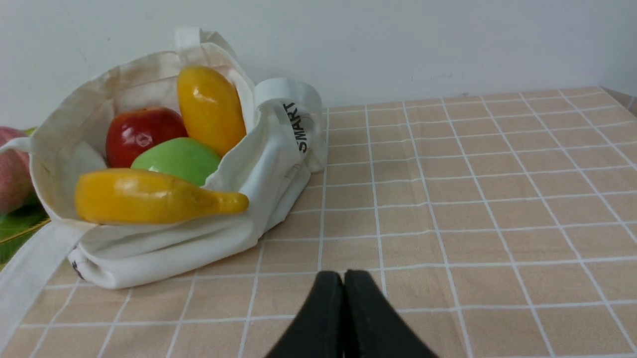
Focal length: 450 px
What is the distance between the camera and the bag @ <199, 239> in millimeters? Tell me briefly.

I'd estimate 345 mm.

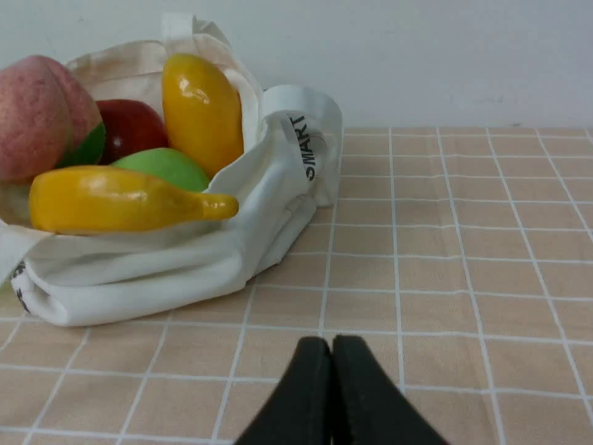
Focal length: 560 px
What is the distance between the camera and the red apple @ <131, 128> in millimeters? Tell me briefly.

I'd estimate 403 mm.

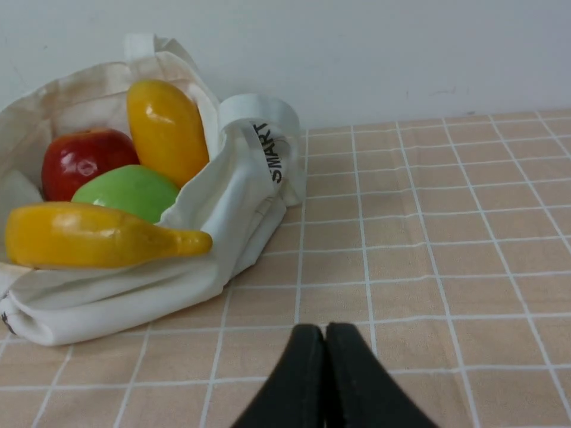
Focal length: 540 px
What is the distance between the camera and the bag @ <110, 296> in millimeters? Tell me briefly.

I'd estimate 343 mm.

